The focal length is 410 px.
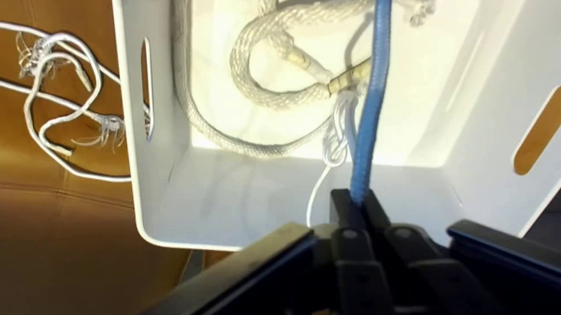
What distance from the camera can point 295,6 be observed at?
0.432 m

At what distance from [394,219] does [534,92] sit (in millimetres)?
193

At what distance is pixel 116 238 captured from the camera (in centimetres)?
55.6

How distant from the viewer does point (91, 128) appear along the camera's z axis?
1.784 feet

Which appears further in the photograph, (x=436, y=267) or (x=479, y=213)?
(x=479, y=213)

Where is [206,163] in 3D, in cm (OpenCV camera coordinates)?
(-9.3, 0.8, 51.2)

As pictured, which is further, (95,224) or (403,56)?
(95,224)

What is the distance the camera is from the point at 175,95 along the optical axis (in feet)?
1.568

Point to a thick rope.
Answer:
[277,98]

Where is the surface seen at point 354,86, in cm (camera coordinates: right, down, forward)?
(8.3, -8.0, 46.7)

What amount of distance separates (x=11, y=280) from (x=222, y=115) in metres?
0.332

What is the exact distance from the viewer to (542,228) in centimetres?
98.5

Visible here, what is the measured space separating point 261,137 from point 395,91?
172 millimetres

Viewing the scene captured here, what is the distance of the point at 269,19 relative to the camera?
43.3 centimetres

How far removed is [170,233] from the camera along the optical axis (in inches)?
16.56

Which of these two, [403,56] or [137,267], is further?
[137,267]

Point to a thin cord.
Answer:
[375, 85]

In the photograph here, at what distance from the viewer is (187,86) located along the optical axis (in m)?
0.479

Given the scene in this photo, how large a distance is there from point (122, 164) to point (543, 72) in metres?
0.510
